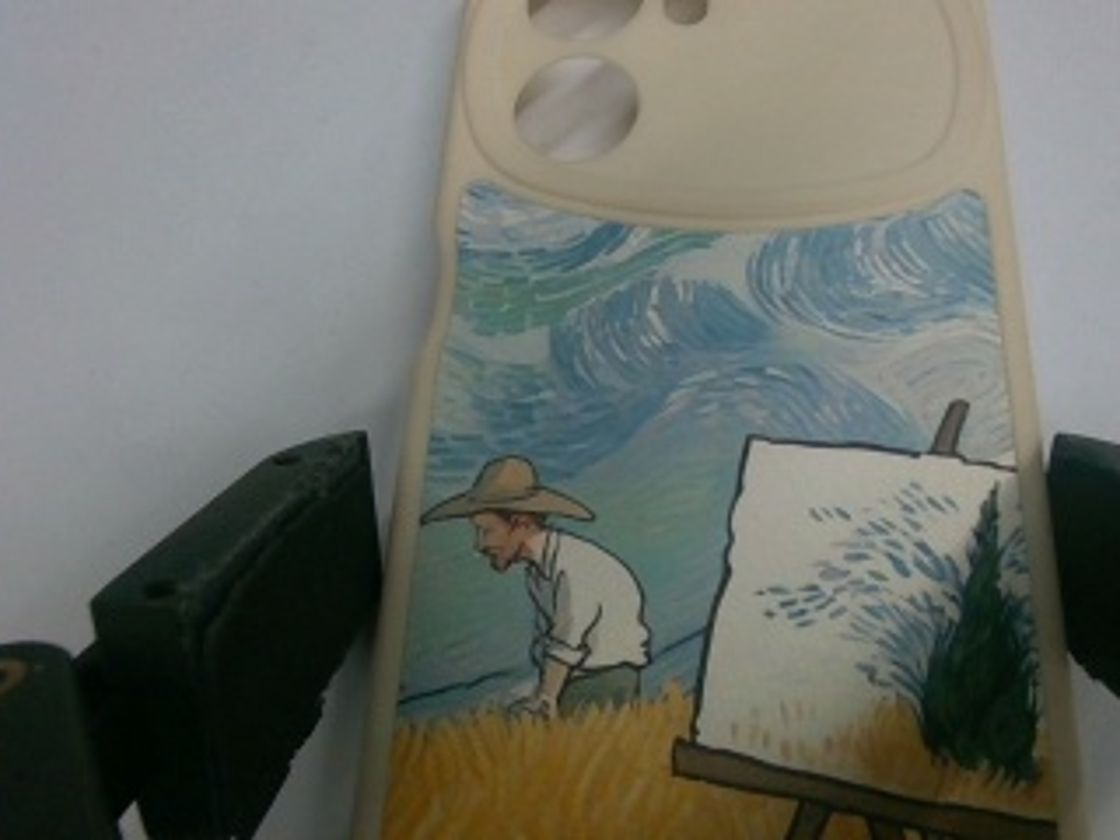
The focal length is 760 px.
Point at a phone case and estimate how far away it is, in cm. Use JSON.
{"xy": [722, 642], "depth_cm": 7.9}
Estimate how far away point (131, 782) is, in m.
0.060
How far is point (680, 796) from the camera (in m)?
0.075
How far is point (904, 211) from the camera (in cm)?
9.7
